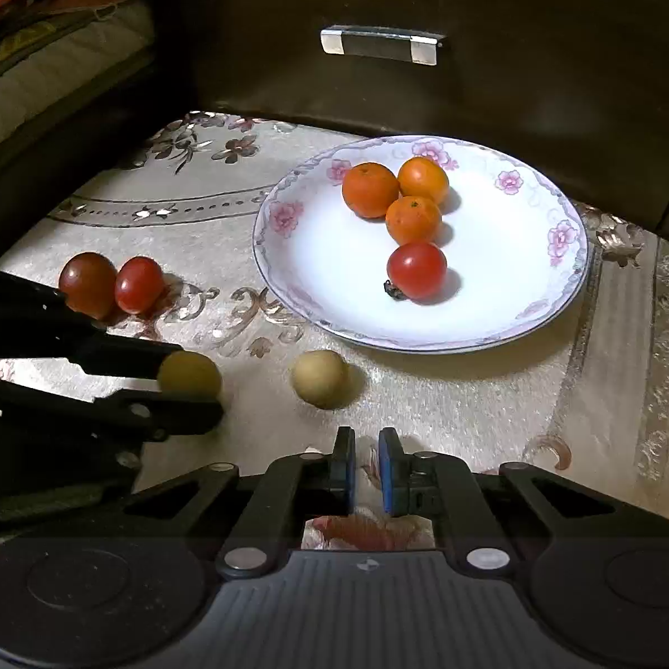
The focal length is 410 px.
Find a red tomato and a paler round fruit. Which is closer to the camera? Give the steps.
Red tomato: at (416, 270), depth ≈ 19.3 cm
Paler round fruit: at (319, 379), depth ≈ 17.1 cm
Comparison: 17.1 < 19.3
Closer to the camera: paler round fruit
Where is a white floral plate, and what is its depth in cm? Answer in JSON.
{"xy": [423, 343], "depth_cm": 16.6}
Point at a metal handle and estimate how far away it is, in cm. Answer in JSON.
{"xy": [382, 45], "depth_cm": 22.7}
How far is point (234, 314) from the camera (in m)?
0.217
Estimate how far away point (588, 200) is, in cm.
25.6
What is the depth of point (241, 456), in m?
0.169
